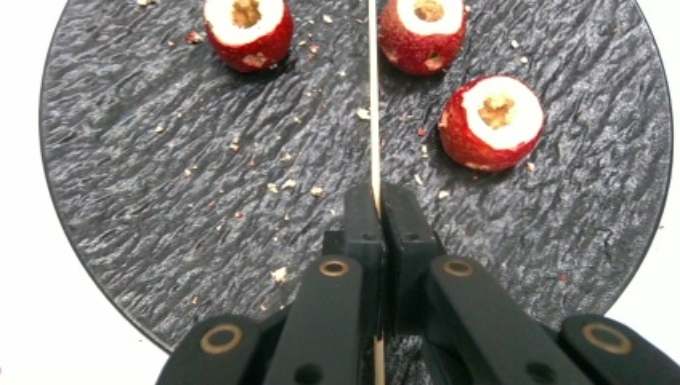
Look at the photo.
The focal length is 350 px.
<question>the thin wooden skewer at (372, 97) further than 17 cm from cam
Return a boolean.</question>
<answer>false</answer>
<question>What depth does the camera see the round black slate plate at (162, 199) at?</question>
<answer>roughly 11.0 cm</answer>
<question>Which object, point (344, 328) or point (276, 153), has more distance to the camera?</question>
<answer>point (276, 153)</answer>
